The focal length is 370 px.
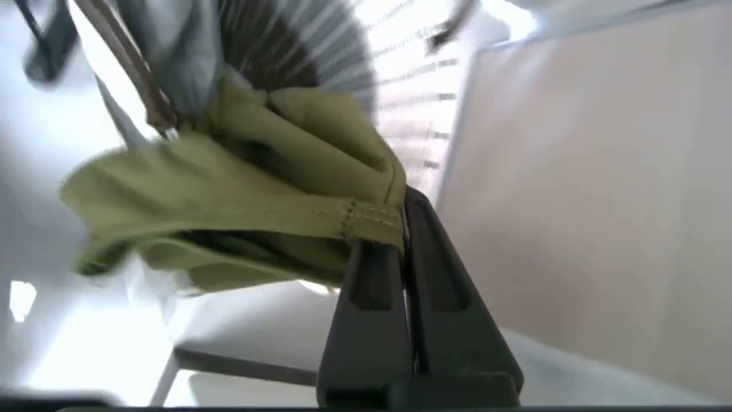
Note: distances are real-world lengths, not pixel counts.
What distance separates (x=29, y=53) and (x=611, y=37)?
1181mm

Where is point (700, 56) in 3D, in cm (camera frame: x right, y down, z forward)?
(69.8, -31.1, 75.2)

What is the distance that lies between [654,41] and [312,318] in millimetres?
1018

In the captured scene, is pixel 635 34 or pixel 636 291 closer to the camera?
pixel 636 291

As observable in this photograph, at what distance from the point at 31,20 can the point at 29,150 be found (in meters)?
0.196

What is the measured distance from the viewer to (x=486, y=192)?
990mm

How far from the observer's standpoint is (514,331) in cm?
83.4

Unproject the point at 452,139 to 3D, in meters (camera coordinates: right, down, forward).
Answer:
(0.269, -0.205, 1.119)

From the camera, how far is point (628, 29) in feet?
2.862

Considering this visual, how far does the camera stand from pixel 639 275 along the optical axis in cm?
71.1

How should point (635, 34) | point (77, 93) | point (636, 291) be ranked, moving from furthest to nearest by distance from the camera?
point (635, 34)
point (636, 291)
point (77, 93)

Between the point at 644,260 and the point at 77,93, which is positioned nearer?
the point at 77,93

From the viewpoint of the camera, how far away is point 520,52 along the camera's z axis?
1054 millimetres

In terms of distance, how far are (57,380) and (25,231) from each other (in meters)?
0.257

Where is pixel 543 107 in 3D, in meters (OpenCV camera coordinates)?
(0.469, -0.260, 0.954)

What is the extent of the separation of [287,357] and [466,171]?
682 mm

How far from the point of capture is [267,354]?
0.840 m

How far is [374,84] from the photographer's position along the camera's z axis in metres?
0.486

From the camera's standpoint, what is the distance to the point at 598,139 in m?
0.839

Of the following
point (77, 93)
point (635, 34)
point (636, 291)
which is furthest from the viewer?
point (635, 34)

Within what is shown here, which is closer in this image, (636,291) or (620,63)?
(636,291)

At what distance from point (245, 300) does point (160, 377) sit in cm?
20.8

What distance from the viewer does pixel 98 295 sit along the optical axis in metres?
0.641
